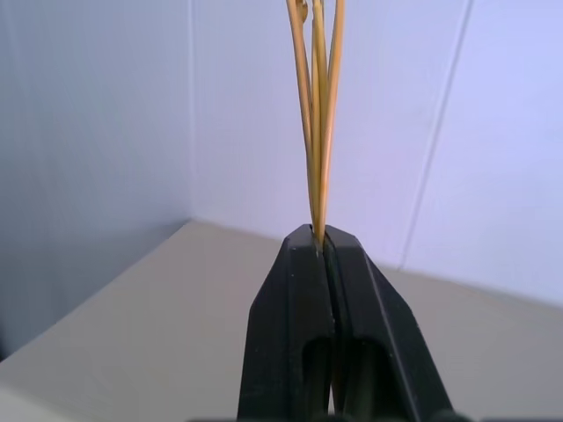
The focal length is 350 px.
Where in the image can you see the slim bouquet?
(317,105)

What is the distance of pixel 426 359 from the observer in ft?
0.195

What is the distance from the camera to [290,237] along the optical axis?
87 millimetres

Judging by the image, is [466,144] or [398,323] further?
[466,144]

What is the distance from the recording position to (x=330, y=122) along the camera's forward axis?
8.0cm

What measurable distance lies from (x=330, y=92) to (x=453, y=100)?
1.634 feet

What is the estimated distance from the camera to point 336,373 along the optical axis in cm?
6.5

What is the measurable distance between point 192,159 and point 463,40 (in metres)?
0.501

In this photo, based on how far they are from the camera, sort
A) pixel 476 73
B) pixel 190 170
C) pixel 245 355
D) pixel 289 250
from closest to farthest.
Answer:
pixel 245 355, pixel 289 250, pixel 476 73, pixel 190 170

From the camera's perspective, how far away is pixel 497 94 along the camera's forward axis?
47.6 cm

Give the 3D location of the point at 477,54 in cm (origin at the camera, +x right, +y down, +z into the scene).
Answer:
(26.6, -21.5, 46.5)

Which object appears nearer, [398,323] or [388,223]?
[398,323]

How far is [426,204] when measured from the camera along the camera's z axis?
1.859 feet

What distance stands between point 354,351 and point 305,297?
0.042 feet

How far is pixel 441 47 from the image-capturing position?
1.563 ft

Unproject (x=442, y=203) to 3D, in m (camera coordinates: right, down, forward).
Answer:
(0.260, -0.015, 0.558)

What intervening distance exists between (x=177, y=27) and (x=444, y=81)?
447mm

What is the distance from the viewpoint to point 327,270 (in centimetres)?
7.6
